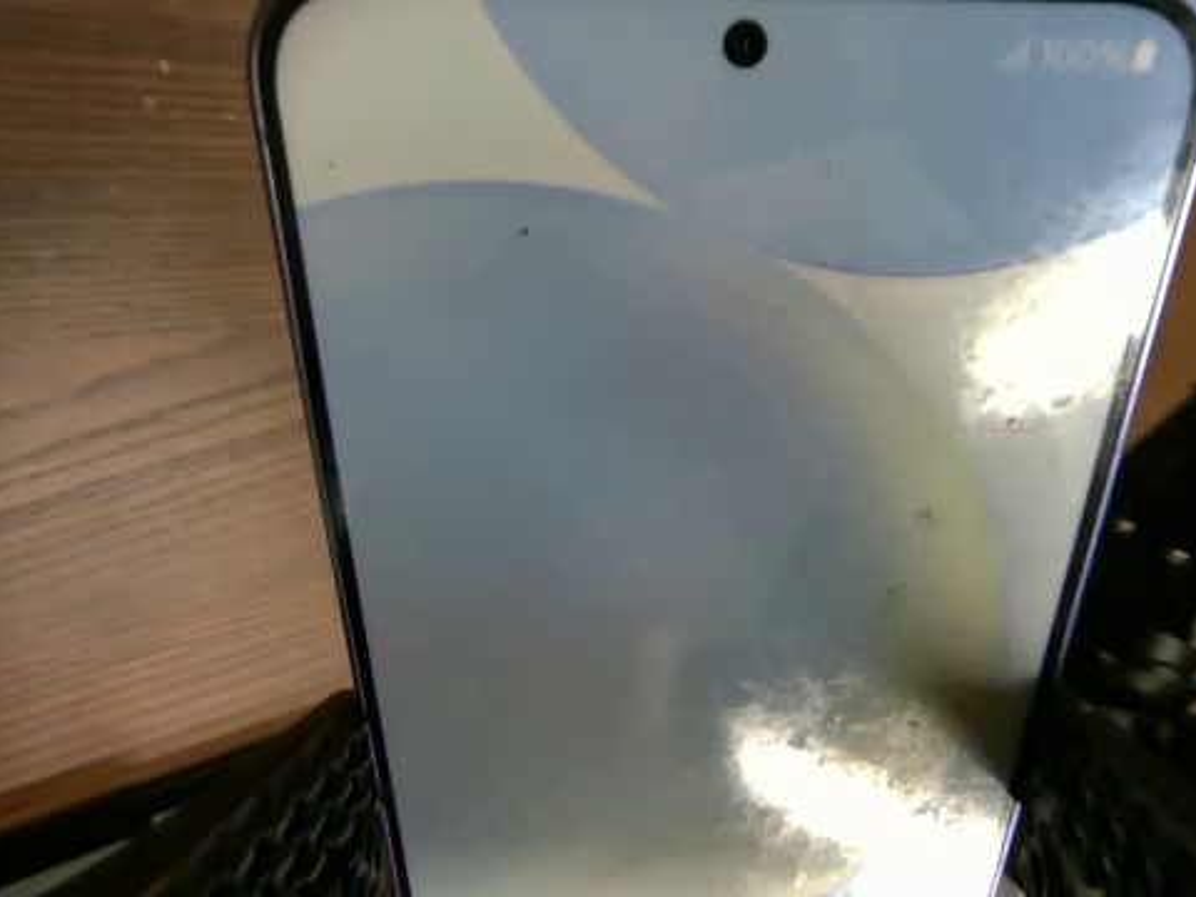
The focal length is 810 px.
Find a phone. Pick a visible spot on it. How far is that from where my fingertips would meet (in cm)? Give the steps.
Where the fingertips would meet: pixel (662, 737), depth ≈ 9.5 cm
Phone: pixel (726, 252), depth ≈ 7.1 cm
Ahead = object depth - fingertip depth = 7.1 - 9.5 = -2.4 cm
Right of the fingertips ≈ 0.6 cm
Down from the fingertips ≈ -5.1 cm
Distance = √(ahead² + right² + down²) = √((-2.4)² + 0.6² + (-5.1)²) = 5.7 cm
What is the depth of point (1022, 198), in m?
0.070
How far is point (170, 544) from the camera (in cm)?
29.4
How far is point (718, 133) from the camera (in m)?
0.068
